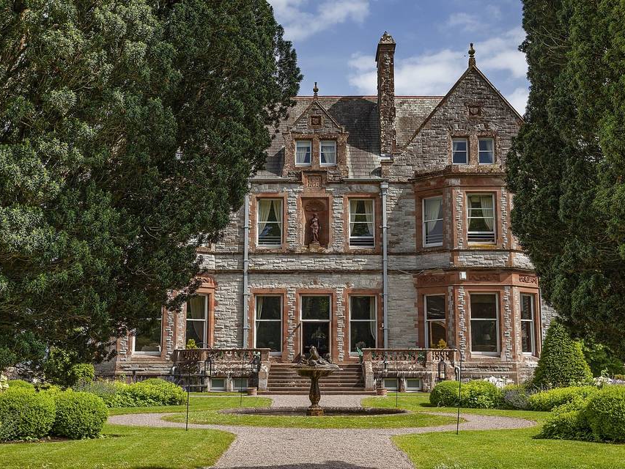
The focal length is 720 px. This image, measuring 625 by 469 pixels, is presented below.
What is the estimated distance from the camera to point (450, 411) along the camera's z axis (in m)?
18.8

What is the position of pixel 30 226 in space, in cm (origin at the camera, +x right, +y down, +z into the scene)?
(-277, -8, 713)

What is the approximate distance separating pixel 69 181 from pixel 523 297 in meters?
22.1

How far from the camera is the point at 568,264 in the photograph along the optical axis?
910 centimetres

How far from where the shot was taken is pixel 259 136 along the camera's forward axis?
37.4ft

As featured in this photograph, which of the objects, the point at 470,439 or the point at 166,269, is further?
the point at 470,439

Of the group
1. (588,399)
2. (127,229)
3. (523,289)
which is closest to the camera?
(127,229)

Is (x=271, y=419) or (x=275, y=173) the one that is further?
(x=275, y=173)

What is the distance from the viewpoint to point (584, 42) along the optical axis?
8.95 metres

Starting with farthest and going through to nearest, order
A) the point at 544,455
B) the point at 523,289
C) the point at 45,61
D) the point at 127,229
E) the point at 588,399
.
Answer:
the point at 523,289 > the point at 588,399 > the point at 544,455 > the point at 127,229 > the point at 45,61

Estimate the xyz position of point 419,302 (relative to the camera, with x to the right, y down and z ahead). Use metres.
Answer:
(4.07, 2.58, 27.53)

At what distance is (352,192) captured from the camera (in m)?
28.5

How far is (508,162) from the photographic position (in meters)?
11.4

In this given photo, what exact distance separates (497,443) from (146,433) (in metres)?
6.52

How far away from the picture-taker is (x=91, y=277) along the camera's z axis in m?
8.29

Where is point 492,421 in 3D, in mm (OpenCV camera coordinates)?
(4149, 4309, 16666)

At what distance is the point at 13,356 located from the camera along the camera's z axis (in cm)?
774

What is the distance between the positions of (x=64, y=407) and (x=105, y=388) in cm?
734

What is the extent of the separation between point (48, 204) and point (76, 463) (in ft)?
14.7

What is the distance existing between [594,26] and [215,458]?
8038 millimetres

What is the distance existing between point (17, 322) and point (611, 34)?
24.6ft

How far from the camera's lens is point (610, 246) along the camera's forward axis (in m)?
9.03

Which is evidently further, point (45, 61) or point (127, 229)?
point (127, 229)
